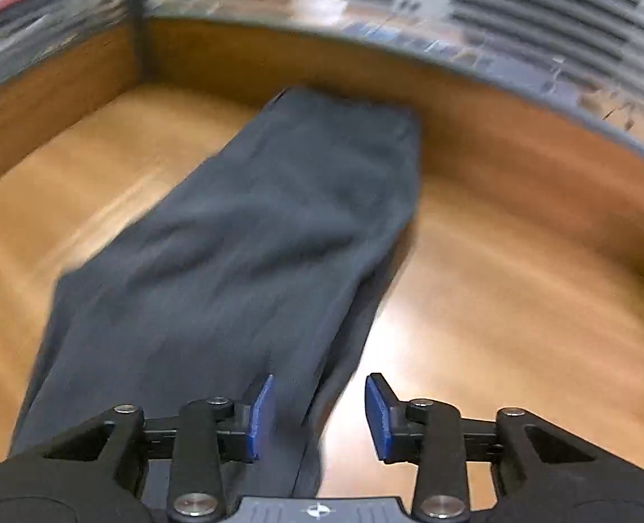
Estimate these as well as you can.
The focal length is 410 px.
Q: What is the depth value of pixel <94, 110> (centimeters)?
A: 62.2
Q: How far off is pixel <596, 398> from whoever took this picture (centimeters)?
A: 26.5
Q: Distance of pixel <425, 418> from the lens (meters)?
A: 0.092
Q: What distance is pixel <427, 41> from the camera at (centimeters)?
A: 38.8
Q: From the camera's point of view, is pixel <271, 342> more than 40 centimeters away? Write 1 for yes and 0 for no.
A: 0
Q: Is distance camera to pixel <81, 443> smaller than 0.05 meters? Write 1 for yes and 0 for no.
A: 0
